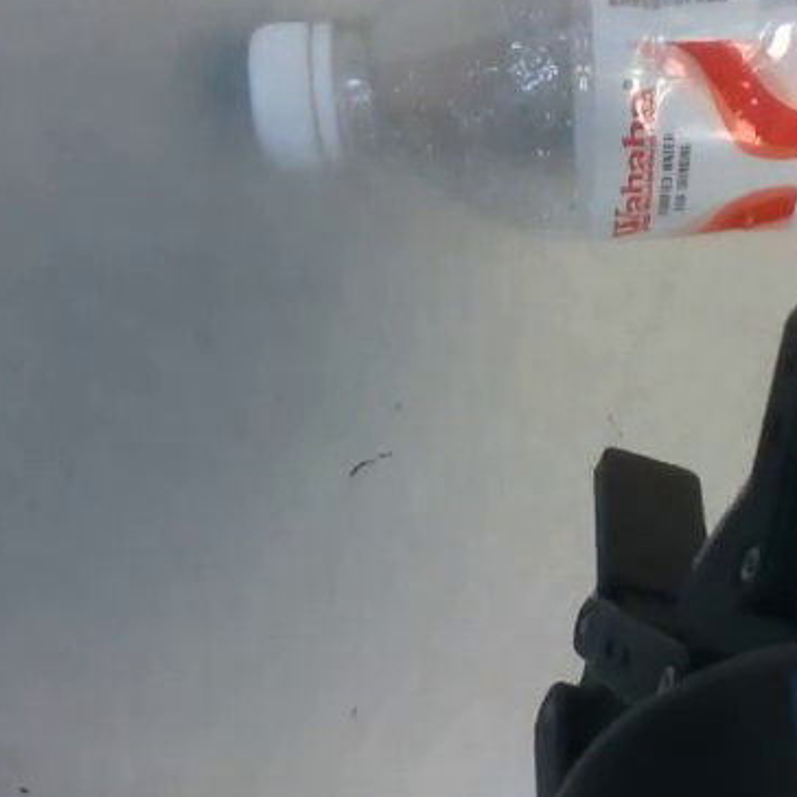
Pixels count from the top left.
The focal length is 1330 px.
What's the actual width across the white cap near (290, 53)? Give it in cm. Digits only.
1.8
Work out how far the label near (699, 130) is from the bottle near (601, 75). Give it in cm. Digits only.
2.4
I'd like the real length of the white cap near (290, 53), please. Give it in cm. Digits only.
3.1
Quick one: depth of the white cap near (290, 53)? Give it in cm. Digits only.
28.8
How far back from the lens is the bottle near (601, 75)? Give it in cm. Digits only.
27.4
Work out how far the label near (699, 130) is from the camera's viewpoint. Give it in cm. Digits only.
28.1
